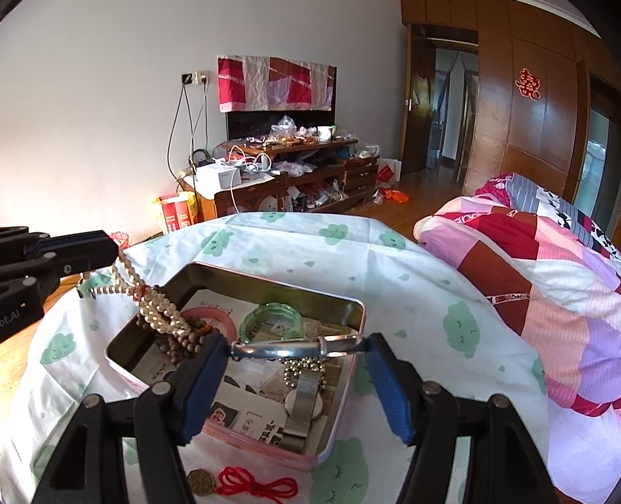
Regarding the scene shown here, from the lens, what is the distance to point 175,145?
4.155ft

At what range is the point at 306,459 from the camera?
112mm

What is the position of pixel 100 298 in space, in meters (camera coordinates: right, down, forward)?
(-0.274, 0.056, 0.251)

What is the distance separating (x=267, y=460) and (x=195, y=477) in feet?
0.194

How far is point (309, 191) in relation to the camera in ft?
5.511

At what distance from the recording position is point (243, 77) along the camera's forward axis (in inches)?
46.70

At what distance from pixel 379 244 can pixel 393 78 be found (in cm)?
281.7

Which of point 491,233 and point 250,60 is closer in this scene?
point 491,233

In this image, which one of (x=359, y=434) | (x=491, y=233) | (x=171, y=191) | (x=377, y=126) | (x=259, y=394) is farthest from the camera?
(x=377, y=126)

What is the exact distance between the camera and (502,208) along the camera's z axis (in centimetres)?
66.1

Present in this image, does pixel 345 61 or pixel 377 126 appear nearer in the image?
pixel 345 61

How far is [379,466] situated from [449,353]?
134 mm

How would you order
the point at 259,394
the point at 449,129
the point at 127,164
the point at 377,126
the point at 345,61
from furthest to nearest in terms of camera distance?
the point at 449,129 → the point at 377,126 → the point at 345,61 → the point at 127,164 → the point at 259,394

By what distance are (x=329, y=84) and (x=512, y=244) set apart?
168.0 cm

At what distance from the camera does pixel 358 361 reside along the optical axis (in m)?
0.222

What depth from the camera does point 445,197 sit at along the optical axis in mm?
2637

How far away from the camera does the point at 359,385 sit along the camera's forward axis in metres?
0.200

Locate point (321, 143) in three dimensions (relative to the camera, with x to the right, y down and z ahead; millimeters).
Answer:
(73, -659, 1462)

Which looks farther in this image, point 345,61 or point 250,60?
point 345,61

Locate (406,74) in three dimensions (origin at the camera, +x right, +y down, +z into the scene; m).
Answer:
(1.169, -2.121, 2.366)

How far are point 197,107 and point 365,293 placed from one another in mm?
1499

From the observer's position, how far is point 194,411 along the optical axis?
0.063m

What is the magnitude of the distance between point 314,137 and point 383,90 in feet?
4.962
